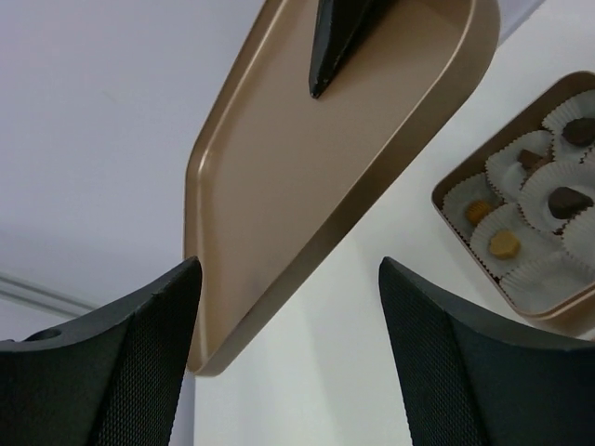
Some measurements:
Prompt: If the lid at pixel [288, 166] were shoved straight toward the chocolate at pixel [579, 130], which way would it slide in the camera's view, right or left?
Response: Right

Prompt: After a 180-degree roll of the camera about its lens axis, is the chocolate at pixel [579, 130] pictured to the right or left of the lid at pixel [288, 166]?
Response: Left

